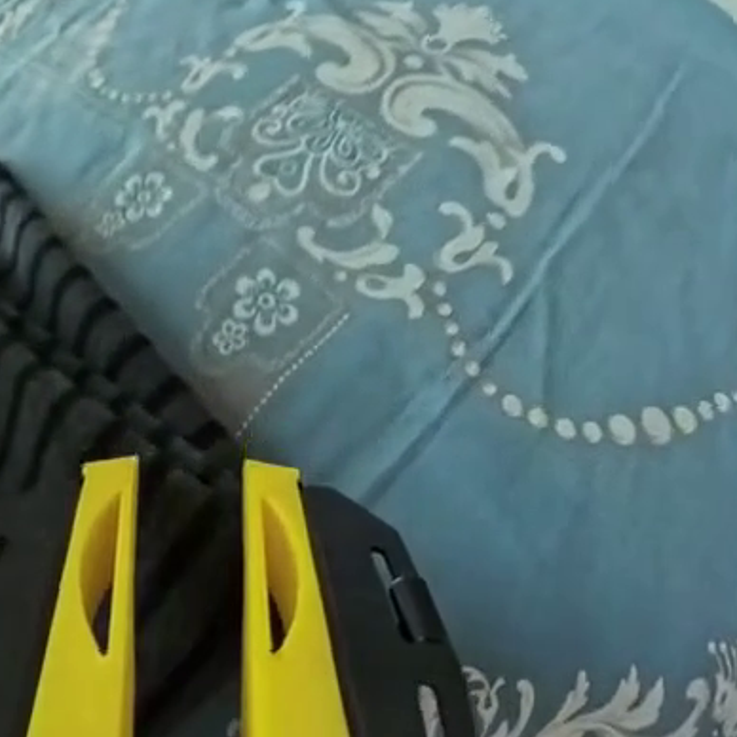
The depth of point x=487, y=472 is 28 cm.
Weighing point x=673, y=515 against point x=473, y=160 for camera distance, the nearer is point x=673, y=515.
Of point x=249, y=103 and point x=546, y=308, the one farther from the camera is point x=249, y=103.
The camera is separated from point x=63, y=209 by 34 cm.
